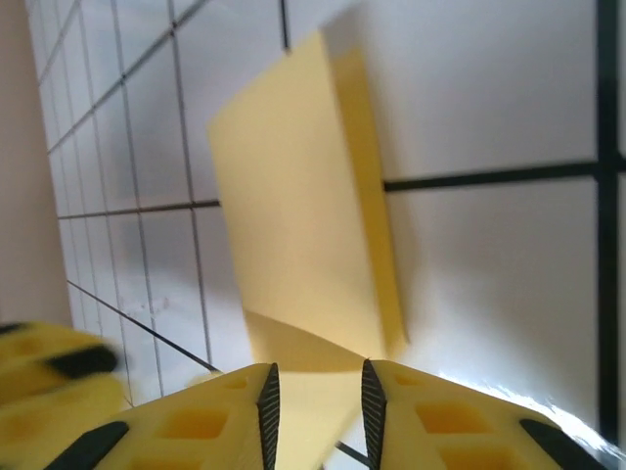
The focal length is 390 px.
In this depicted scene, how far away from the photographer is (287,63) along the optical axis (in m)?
0.140

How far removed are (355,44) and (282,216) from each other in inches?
2.68

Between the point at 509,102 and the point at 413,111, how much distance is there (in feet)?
0.088

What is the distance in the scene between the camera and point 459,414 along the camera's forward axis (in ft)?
0.231

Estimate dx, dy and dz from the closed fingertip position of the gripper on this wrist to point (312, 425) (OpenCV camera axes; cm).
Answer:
(-0.2, 4.6, 7.2)

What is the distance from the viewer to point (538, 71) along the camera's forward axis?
8.5 centimetres

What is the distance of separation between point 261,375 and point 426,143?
0.075 meters

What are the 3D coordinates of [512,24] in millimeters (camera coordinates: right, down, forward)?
(46, -49, 88)

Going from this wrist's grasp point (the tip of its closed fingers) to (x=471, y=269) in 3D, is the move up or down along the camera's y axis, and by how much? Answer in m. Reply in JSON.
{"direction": "up", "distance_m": 0.026}

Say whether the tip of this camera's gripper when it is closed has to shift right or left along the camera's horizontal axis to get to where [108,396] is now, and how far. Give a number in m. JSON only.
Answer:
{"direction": "left", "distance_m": 0.071}

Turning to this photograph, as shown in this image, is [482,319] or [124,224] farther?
[124,224]

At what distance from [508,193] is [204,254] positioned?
0.171m

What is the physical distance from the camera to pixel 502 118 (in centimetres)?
9.2

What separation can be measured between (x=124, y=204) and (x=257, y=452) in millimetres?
304

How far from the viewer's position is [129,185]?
311 mm

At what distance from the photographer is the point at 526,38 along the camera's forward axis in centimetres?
8.6

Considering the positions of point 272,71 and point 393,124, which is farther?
point 272,71

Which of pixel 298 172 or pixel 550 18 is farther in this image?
pixel 298 172

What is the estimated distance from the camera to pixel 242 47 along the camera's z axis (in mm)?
169

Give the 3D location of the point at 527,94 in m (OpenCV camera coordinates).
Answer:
(0.049, -0.033, 0.088)

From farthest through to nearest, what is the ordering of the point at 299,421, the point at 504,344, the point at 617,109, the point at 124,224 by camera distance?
the point at 124,224, the point at 299,421, the point at 504,344, the point at 617,109

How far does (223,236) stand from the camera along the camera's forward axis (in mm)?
204

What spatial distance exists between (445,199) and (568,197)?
3.0 centimetres

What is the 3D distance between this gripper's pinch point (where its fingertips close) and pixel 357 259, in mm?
47

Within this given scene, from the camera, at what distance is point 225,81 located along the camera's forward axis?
0.602 feet

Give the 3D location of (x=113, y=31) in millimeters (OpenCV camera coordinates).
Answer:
(-153, -159, 294)

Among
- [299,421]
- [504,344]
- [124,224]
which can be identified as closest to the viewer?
[504,344]
